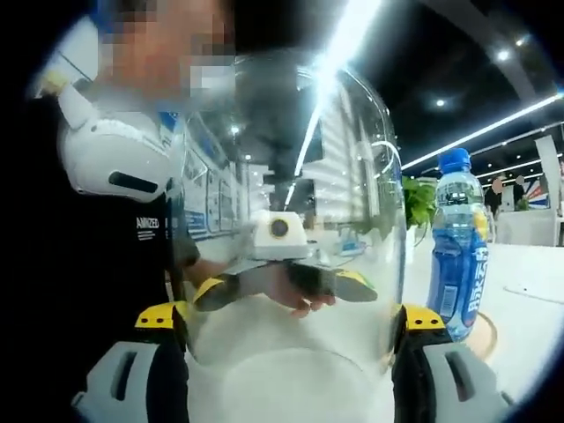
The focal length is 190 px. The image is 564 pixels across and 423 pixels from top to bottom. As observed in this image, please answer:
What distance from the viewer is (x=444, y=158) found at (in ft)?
0.46

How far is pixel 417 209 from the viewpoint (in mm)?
456

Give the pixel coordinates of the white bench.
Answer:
(520, 308)

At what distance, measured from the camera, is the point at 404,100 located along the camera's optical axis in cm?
208.3

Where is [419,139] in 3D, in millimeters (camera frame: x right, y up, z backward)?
(2746, 1651, -2992)

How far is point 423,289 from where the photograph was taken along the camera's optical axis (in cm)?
30.2

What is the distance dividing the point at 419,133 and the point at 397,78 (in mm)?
1582

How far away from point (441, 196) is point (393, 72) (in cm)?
267.8

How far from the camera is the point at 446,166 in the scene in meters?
0.14

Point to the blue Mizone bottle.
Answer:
(458, 248)

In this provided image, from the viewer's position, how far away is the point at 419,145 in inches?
126.55

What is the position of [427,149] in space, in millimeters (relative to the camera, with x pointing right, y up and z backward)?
(3192, 1585, -3243)

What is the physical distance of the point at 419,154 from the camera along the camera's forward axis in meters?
3.57

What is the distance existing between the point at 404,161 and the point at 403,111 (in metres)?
2.10

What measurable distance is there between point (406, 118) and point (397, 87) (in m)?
0.82

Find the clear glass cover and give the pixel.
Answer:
[295, 220]
